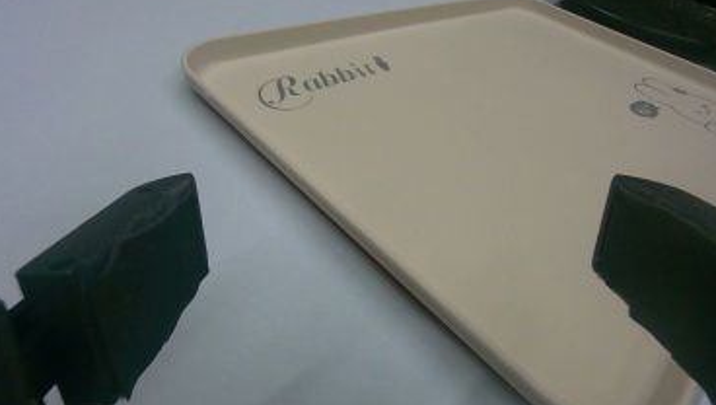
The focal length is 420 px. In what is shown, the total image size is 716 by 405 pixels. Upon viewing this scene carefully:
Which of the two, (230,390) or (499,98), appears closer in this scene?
(230,390)

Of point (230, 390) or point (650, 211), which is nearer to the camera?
point (650, 211)

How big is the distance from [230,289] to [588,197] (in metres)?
0.175

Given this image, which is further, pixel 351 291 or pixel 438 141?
pixel 438 141

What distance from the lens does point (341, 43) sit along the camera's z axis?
0.977ft

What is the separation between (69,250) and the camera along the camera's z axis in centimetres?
6.2

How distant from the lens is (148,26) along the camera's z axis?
0.916 feet

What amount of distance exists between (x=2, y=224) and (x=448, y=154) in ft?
0.607

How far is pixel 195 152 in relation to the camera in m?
0.190

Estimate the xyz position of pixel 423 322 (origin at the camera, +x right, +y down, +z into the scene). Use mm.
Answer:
(22, 41, 143)

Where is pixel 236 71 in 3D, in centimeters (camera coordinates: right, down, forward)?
(-7.0, -7.6, 24.7)

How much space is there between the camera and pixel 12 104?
0.194 meters

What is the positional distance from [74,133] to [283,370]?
144 millimetres

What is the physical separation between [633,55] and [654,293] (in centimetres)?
39.6

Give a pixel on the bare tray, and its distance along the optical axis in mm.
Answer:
(464,168), 212 mm

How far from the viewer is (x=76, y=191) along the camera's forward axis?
0.161 m

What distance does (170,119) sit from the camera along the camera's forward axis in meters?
0.206

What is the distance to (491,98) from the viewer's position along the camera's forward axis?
0.900ft
